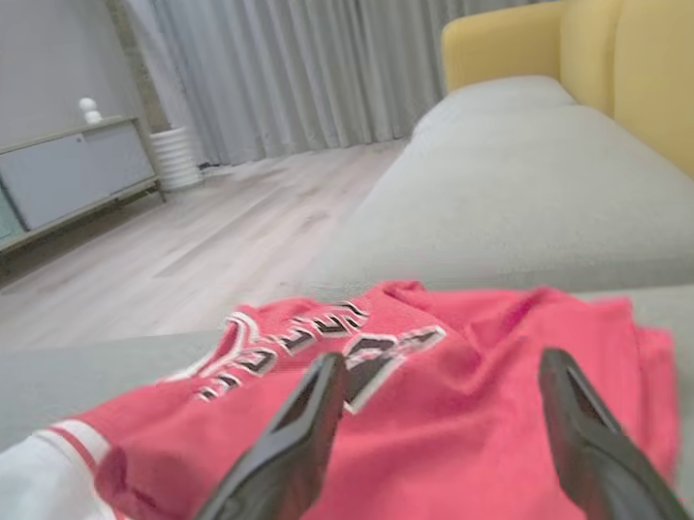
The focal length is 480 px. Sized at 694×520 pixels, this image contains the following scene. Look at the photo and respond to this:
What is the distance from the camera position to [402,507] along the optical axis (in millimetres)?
187

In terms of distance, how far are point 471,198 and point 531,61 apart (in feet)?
6.95

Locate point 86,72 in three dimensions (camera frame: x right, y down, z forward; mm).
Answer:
(-1460, -1055, 3151)

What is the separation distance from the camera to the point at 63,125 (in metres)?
2.96

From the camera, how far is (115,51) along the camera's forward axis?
330.1 cm

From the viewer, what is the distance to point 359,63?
11.622 feet

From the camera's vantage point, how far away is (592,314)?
261mm

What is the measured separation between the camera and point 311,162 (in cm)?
342.4

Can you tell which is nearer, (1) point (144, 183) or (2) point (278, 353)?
(2) point (278, 353)

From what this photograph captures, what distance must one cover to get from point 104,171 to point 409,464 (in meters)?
2.84

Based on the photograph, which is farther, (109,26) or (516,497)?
(109,26)

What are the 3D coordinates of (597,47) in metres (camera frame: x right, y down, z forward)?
(0.756, -0.650, 1.424)

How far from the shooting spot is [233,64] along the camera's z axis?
3.79 metres

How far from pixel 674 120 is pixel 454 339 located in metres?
0.80

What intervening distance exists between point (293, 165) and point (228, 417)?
3.38 m

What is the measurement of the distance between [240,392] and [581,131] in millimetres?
961

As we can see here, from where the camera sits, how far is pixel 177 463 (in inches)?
7.24

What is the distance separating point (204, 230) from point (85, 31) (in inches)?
66.78

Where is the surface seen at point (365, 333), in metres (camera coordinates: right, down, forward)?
(0.012, 0.048, 0.314)

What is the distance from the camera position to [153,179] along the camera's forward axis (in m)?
3.05

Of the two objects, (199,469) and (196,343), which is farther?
(196,343)

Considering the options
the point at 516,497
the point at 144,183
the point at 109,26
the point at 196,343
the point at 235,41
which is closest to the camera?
the point at 516,497

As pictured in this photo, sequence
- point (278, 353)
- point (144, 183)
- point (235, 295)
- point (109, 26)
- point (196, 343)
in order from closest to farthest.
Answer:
1. point (278, 353)
2. point (196, 343)
3. point (235, 295)
4. point (144, 183)
5. point (109, 26)
